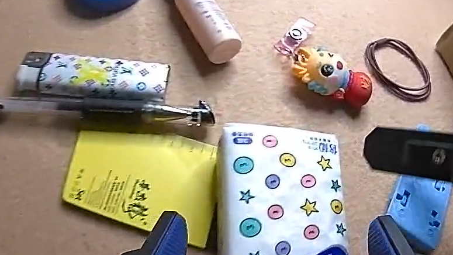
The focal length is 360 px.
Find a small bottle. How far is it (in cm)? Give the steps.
Pixel: (203, 17)
Edge pixels: (185, 24), (217, 4)
Size in the image = sqrt((217 - 185)^2 + (24 - 4)^2) = 38 px
True size ≈ 2.1 cm
Distance = focal length * true size / size in the image = 360 * 2.1 / 38 = 19.9 cm
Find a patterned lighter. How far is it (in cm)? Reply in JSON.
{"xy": [95, 79], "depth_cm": 15.9}
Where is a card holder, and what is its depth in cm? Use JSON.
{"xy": [417, 210], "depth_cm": 18.2}
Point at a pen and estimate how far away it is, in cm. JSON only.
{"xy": [83, 108], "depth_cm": 15.4}
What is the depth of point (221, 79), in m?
0.194
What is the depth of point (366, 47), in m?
0.242
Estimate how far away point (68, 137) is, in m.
0.152
